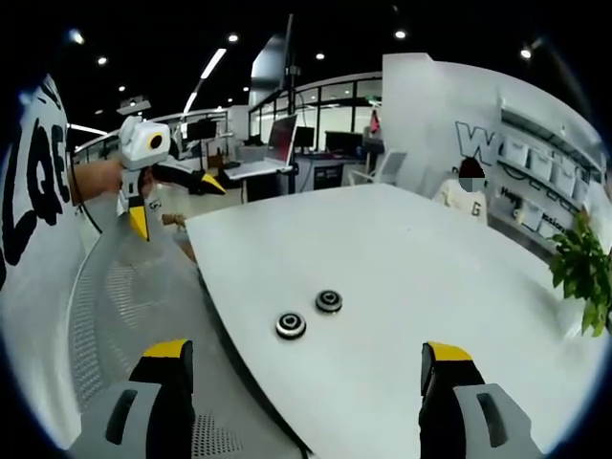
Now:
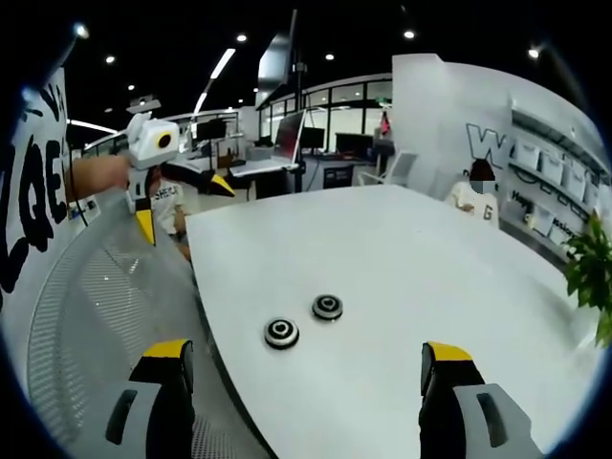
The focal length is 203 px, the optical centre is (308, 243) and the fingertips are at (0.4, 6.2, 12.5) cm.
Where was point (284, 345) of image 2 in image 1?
[293, 336]
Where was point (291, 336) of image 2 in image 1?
[299, 328]
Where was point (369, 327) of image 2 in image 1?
[367, 319]
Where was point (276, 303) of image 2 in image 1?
[280, 299]
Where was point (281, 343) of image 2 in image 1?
[291, 334]
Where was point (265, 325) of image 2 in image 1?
[275, 318]
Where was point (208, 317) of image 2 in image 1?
[220, 313]
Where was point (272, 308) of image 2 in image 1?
[277, 303]
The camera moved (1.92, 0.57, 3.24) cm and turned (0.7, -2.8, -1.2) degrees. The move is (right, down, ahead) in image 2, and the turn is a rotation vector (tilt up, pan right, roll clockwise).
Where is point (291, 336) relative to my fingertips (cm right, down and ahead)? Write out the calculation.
Match in image 1: (299, 328)
Lens distortion: too large to triangulate
Depth by eye: about 22.3 cm
Right of the camera: about -2.1 cm
Down from the camera: about 11.1 cm
From the fingertips = (right, down, depth) - fingertips = (-2.1, 11.1, 22.3) - (0.4, 6.2, 12.5) = (-2.5, 4.9, 9.8) cm
Is that point where the fingertips would close? no
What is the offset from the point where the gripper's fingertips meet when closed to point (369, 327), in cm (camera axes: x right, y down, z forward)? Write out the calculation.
Match in image 1: (367, 319)
Lens distortion: small
Without the rotation = (367, 319) rotated by (-0.7, 2.8, 1.2) degrees = (377, 324)
Disparity in x = 377 - 369 = 8 px, too small to triangulate
Depth by eye: about 25.8 cm
Right of the camera: about 8.6 cm
Down from the camera: about 11.8 cm
From the fingertips = (right, down, depth) - fingertips = (8.6, 11.8, 25.8) - (0.4, 6.2, 12.5) = (8.2, 5.6, 13.3) cm
Is that point where the fingertips would close? no
